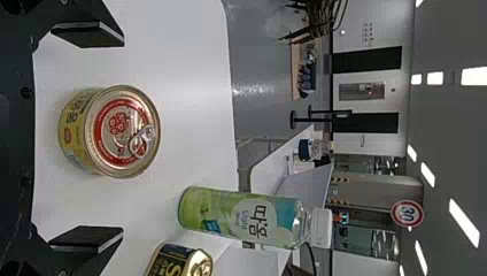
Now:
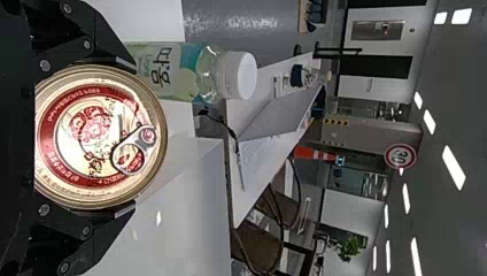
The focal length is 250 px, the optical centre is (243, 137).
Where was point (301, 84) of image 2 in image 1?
[308, 157]
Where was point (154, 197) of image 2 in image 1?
out of view
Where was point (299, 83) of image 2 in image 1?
[306, 156]
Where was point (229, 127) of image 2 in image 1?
hidden
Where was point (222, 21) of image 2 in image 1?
hidden
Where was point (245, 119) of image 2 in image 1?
hidden
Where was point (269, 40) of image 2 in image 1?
[267, 109]
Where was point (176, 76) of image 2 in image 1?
[273, 232]
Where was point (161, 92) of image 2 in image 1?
[255, 241]
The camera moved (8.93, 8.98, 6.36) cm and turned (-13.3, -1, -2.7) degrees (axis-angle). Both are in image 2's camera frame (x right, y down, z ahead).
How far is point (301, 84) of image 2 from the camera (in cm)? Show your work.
In image 1: (308, 157)
Lens distortion: small
Without the rotation = (308, 157) rotated by (13.3, 1, 2.7) degrees = (314, 102)
Parallax in y = 102 - 84 = 18 px
Pixels from centre = 102 - 137 = -35 px
Depth = (focal length * move down - pixels from centre * move ahead) / parallax = (250 * 8.98 - (-35) * 6.36) / 18 = (2245 - (-222.6)) / 18 = 2467.6 / 18 = 137.1 cm
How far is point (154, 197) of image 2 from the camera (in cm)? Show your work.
In image 1: out of view, so can't triangulate
Estimated depth ≈ 26.9 cm
